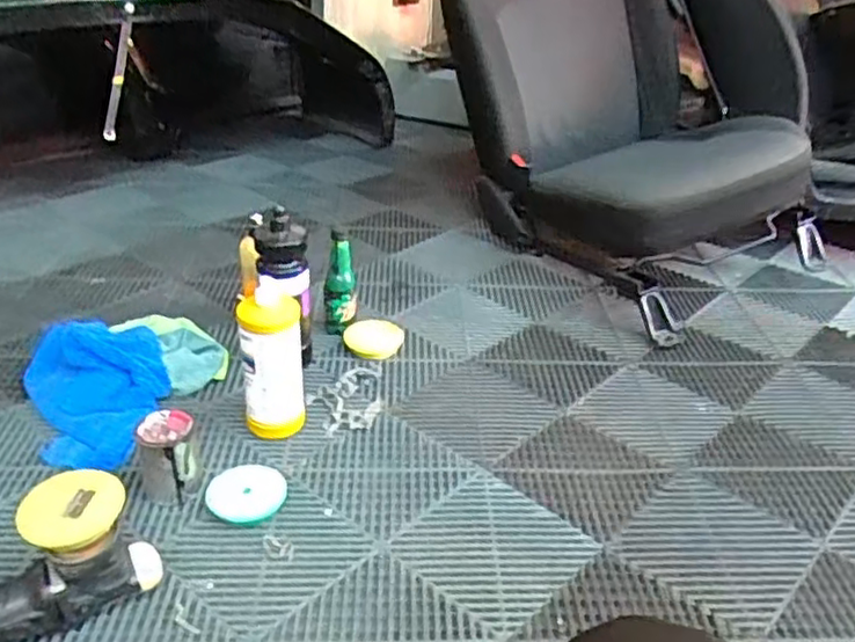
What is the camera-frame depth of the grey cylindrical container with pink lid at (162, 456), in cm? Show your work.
Opposite edges: (163, 409), (170, 504)
Actual size across the line of sight ≈ 12.4 cm
Size in the image = √((170 - 163)² + (504 - 409)²) = 95 px
Focal length ≈ 770 px
Distance from the camera = focal length × actual size / size in the image = 770 × 12.4 / 95 = 100.5 cm
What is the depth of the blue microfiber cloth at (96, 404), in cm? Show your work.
Opposite edges: (96, 320), (96, 469)
Actual size across the line of sight ≈ 22.0 cm
Size in the image = 469 - 320 = 149 px
Distance from the camera = focal length × actual size / size in the image = 770 × 22.0 / 149 = 113.7 cm
